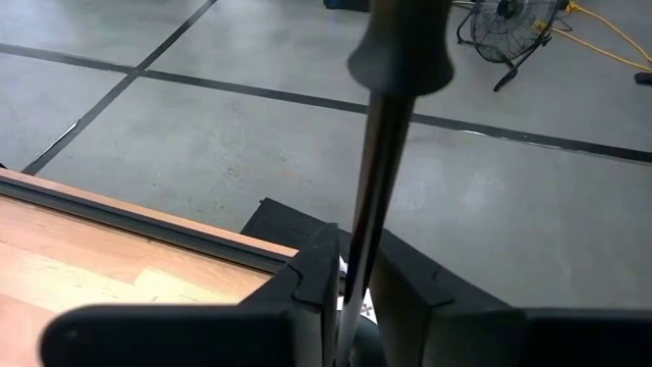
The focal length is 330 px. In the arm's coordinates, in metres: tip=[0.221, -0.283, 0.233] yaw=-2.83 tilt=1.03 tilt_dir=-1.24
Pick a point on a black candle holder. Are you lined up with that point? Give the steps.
Black candle holder: pixel (382, 143)
Where the gripper would land, going straight down: below the picture
Gap right in the picture ~ 0.001 m
Gap up in the picture ~ -0.012 m, after correcting for the viewing angle (in raw pixels, the point is above the landing spot)
Picture right, in the arm's axes = (cos(yaw), sin(yaw)) = (cos(-2.83), sin(-2.83)) = (-0.952, -0.307)
Picture up, in the arm's axes = (-sin(yaw), cos(yaw)) = (0.307, -0.952)
Move = gap right * picture right + gap up * picture up = 0.001 * (-0.952, -0.307) + (-0.012) * (0.307, -0.952) = (-0.005, 0.011) m
Goal = tip + move = (0.221, -0.283) + (-0.005, 0.011) = (0.216, -0.272) m
Distance to move = sqrt((-0.005)**2 + 0.011**2) = 0.012 m
Lined up (within 0.02 m)? 0.012 < 0.02, so yes
